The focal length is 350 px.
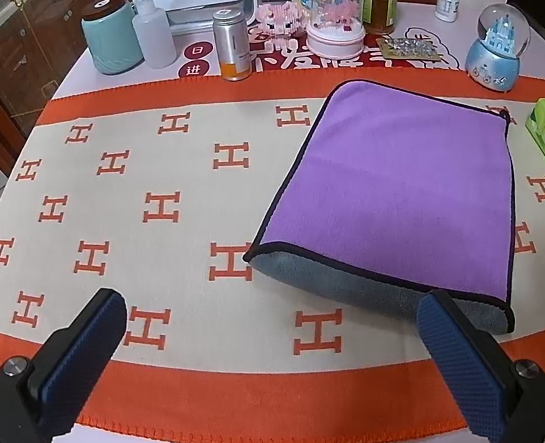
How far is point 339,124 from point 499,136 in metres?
0.252

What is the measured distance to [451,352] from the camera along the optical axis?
0.287 feet

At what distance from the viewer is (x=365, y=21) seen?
0.577 m

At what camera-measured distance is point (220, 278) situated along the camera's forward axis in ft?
1.198

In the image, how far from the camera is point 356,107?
47.4cm

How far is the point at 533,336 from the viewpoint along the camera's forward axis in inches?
11.62

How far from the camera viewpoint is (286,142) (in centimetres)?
45.6

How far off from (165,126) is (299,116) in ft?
0.656

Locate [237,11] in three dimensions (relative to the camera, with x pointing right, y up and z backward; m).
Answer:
(-0.053, 0.315, -0.454)

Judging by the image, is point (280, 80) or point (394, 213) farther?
point (280, 80)

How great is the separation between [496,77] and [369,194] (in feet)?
1.120

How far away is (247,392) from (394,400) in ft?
0.456

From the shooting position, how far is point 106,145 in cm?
48.1

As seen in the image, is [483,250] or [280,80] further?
[280,80]

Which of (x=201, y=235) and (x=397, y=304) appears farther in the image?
(x=201, y=235)

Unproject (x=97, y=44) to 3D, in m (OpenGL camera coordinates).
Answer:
(-0.322, 0.318, -0.519)

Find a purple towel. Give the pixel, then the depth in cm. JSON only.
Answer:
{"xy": [389, 184], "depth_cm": 40.6}

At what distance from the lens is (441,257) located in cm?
35.4
